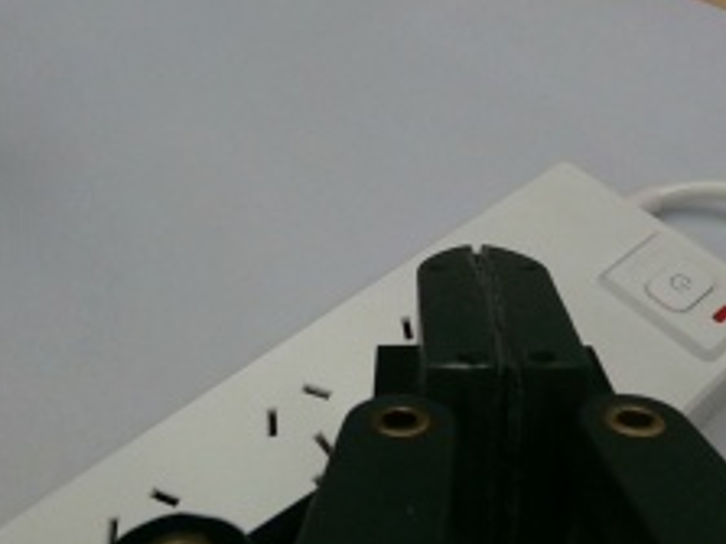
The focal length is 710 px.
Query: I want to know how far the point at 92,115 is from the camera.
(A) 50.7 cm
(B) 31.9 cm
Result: (B)
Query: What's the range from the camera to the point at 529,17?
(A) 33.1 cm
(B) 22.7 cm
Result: (A)
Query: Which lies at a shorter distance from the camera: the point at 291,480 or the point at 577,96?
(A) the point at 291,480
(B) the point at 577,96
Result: (A)
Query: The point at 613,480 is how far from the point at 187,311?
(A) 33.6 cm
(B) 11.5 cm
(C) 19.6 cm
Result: (C)
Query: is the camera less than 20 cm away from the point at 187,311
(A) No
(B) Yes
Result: (A)
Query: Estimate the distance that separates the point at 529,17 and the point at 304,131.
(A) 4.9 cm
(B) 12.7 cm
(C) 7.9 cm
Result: (B)
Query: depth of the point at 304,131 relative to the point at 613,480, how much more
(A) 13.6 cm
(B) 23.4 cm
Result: (B)
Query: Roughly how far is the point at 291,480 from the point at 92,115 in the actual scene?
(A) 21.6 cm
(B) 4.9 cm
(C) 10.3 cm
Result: (A)
